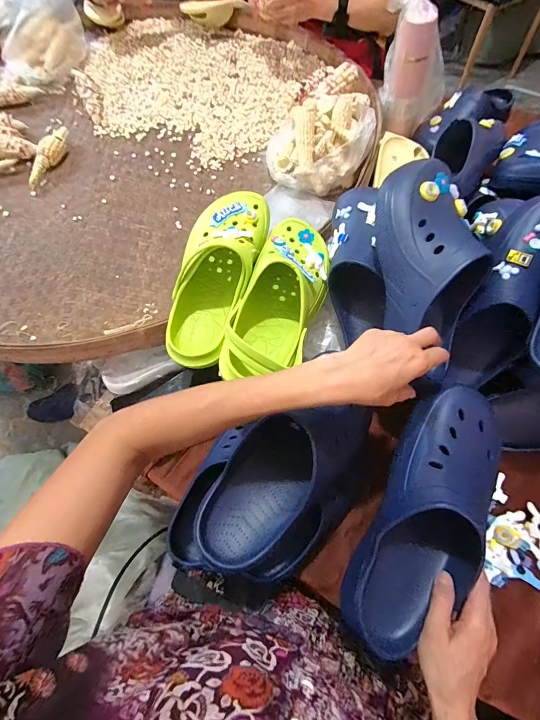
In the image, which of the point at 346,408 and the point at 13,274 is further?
the point at 13,274

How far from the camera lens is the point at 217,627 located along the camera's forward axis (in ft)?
1.062

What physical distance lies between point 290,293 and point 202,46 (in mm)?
1012

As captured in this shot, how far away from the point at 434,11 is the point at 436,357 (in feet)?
2.339

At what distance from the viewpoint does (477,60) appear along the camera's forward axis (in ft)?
6.364

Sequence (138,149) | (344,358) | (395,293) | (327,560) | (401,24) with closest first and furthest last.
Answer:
1. (344,358)
2. (395,293)
3. (327,560)
4. (401,24)
5. (138,149)

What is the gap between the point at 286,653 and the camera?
31.3 centimetres

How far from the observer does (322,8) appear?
0.842 meters

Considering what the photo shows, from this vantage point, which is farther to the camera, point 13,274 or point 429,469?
point 13,274

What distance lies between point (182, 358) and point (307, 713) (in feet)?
1.240

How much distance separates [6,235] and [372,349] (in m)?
0.878

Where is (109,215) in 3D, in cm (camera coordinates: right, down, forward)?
(-35.9, -32.3, 78.4)

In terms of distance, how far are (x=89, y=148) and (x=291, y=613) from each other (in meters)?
1.077

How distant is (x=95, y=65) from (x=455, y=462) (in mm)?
1404

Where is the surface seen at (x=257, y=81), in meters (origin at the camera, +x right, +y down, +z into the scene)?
(-0.035, -0.770, 0.966)

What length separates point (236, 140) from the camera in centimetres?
86.5

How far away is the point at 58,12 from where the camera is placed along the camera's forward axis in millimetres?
989

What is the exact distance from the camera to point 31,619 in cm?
20.0

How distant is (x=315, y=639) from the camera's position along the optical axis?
17.59 inches

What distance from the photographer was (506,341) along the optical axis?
49.9cm

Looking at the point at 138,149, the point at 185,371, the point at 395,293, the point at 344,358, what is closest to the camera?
the point at 344,358

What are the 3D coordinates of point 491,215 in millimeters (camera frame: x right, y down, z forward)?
(353, -230, 558)

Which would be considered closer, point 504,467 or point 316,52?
point 504,467
